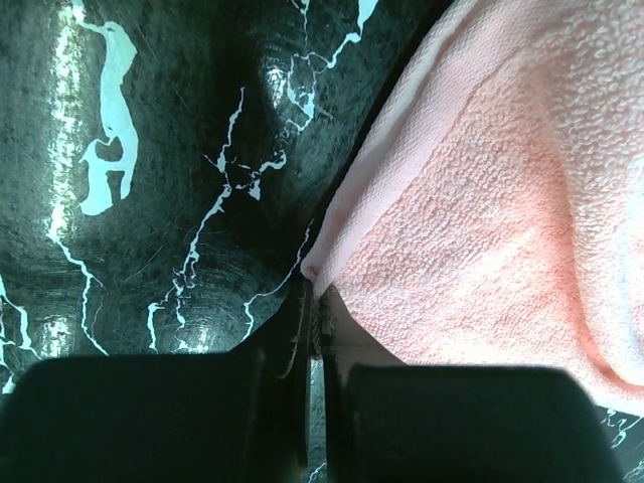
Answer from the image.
### Give the depth of point column 535, row 318 relative to the camera. Use m.
0.185 meters

### From the camera's point of view, is point column 256, row 333 or point column 221, row 145 farther away?
point column 221, row 145

### Not the pixel distance, the real one: how far is point column 256, row 333 from point column 168, row 41? Use m.
0.076 meters

### does point column 59, row 21 sit closer to the lens than point column 442, row 84 does
True or false?
true

### Say whether point column 168, row 41 is located less than 0.08 meters from the camera that shot this. True or false?
false

### What distance separates point column 363, row 315 from the camera? Use m.
0.107 meters

### Give the 3D distance separating point column 363, row 315 and point column 442, row 84. Use m.
0.072 meters

### How far do you reckon point column 59, row 21 is from point column 221, row 145? Use m.
0.046 meters

